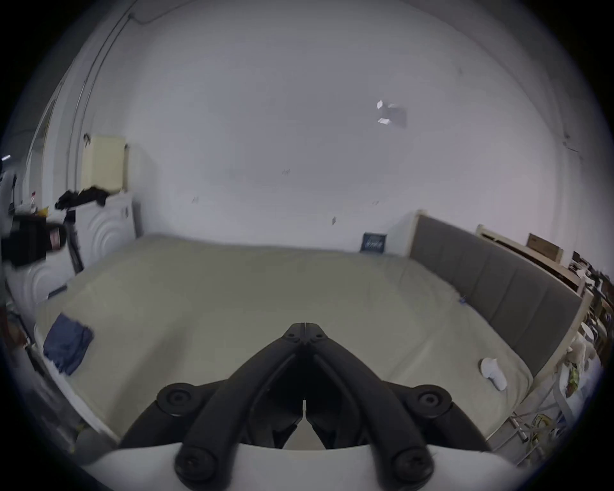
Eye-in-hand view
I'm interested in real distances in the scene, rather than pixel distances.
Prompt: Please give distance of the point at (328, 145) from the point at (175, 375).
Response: 1.264 m

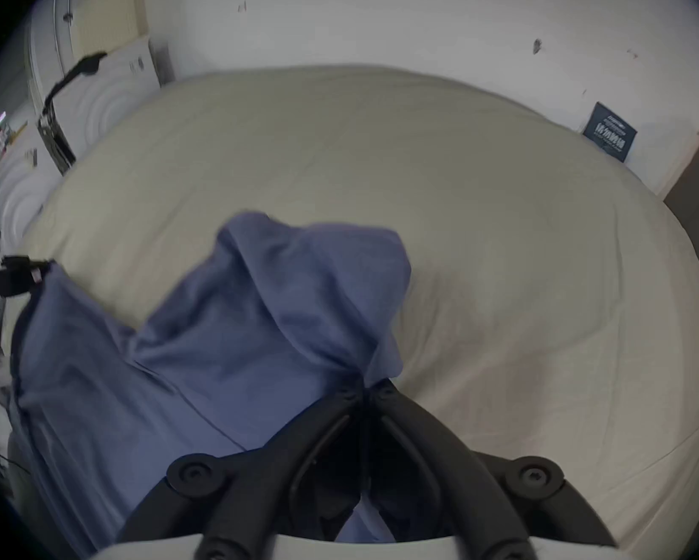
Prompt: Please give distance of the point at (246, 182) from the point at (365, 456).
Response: 0.226 m

